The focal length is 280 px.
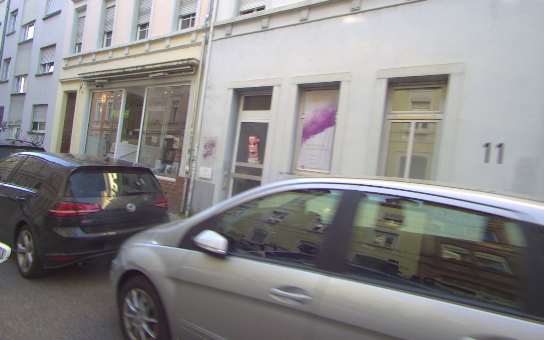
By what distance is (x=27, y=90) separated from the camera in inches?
547

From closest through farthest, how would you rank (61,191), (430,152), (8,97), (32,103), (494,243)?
(494,243)
(61,191)
(430,152)
(32,103)
(8,97)

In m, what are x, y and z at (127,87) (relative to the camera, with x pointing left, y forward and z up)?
(4.89, 9.41, 2.93)

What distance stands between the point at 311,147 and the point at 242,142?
207 cm

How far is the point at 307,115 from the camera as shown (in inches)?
242

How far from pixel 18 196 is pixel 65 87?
10.7 metres

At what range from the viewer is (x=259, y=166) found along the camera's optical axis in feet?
22.3

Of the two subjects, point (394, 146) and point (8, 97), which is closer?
point (394, 146)

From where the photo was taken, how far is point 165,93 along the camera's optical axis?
9532mm

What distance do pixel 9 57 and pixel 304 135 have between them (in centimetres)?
1896

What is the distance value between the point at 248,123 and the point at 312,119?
1.77m

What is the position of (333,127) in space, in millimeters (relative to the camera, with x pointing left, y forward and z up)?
(-1261, 5824, 1007)

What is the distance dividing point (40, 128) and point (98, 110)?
4.54 meters

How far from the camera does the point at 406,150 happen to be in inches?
216

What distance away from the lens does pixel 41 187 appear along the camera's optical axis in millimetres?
3335

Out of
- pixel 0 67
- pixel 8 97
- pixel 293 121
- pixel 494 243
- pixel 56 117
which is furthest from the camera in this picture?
pixel 0 67

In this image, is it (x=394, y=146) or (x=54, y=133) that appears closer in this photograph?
(x=394, y=146)

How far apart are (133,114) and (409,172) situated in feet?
40.3

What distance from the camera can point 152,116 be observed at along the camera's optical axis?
92.9 feet

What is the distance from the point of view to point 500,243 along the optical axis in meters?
2.20

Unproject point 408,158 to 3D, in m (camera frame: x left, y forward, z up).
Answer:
(-2.45, 5.05, 0.33)

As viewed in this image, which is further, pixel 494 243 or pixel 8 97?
pixel 8 97

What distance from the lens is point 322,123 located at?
5936 millimetres
